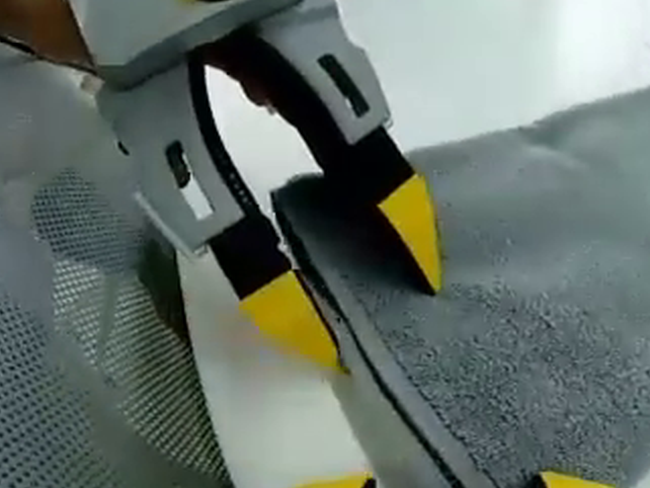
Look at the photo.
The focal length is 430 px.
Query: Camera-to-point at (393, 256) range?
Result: The depth is 17.8 centimeters.
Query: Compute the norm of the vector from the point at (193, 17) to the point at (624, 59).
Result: Estimated: 45.6 centimeters.
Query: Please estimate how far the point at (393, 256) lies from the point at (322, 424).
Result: Best guess: 7.5 centimeters.
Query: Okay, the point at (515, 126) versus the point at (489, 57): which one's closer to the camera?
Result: The point at (515, 126) is nearer the lens.
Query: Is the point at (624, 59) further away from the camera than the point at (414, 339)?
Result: yes
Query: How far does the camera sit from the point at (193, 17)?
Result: It's about 9.8 centimeters away.
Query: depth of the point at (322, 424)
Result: Depth: 14.7 centimeters.
